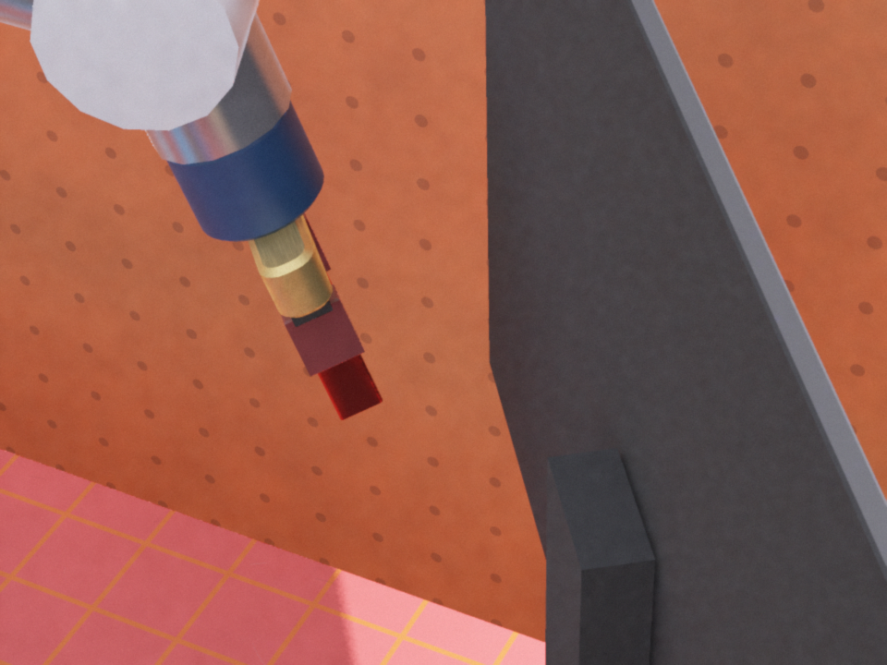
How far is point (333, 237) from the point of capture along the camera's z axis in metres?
1.238

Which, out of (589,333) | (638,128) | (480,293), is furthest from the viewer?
(480,293)

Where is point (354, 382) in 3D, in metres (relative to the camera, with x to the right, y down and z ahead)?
(-0.041, 0.023, 1.007)

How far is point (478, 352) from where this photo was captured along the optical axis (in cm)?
123.9

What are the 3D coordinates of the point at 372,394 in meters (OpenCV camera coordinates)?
(-0.033, 0.029, 1.013)

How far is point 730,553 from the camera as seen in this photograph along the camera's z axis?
62.1cm

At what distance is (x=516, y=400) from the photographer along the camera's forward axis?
1.003 m

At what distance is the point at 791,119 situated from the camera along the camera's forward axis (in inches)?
41.11

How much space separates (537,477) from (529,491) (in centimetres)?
3.0

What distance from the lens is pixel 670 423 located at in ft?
2.227

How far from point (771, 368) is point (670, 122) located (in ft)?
0.345

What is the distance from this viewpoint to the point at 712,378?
615mm

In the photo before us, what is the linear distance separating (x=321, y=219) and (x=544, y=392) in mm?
346

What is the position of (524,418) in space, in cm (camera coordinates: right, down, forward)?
(3.7, 3.9, 98.5)

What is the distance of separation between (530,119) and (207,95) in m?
0.134

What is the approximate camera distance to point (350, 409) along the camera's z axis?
101.5 cm

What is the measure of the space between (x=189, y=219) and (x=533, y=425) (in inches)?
15.38

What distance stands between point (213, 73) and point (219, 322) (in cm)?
45.8

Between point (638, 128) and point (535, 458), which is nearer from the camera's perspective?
point (638, 128)

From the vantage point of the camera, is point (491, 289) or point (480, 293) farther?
point (480, 293)

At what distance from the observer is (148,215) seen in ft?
4.261

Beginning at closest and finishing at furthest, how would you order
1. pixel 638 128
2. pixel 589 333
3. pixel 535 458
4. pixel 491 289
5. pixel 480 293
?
pixel 638 128, pixel 589 333, pixel 535 458, pixel 491 289, pixel 480 293
